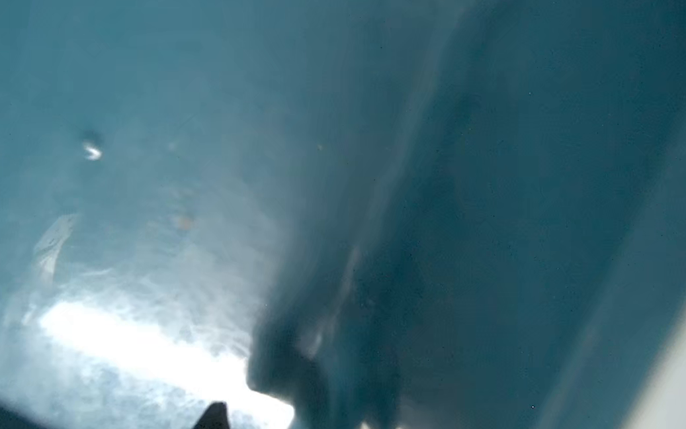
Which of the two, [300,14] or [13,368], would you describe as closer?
[300,14]

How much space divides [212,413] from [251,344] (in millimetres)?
20

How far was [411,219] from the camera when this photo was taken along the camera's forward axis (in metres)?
0.104

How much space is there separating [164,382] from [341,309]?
0.153ft

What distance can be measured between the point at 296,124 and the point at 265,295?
0.038 meters

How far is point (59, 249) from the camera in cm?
10.4

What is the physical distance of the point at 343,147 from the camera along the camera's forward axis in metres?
0.100

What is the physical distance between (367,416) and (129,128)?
0.085 m

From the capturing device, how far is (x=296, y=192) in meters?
0.101

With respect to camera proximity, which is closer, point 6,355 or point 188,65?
point 188,65

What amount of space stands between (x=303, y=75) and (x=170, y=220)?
43mm

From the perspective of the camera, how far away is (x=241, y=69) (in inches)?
3.66

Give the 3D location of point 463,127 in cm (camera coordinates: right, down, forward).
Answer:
(2.7, -1.8, 9.8)

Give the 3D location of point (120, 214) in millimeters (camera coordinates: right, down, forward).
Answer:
(-50, 0, 100)

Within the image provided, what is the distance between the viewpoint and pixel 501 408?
4.39 inches

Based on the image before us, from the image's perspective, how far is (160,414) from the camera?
0.116 meters

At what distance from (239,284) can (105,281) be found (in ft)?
0.101

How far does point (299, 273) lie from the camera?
107 millimetres

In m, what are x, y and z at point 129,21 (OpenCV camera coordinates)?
(-0.046, -0.039, 0.093)

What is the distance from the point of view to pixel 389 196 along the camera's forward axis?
0.103m

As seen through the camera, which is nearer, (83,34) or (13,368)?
(83,34)
